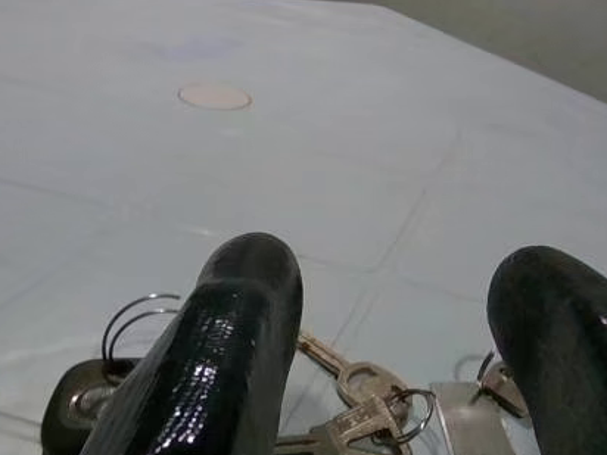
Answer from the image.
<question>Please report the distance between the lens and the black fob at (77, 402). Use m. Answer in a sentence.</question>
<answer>It's roughly 0.168 metres from the lens.</answer>
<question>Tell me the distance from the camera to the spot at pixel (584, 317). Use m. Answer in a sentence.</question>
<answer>I'd estimate 0.073 metres.</answer>
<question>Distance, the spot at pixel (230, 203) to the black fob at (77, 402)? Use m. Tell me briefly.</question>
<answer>About 0.137 metres.</answer>
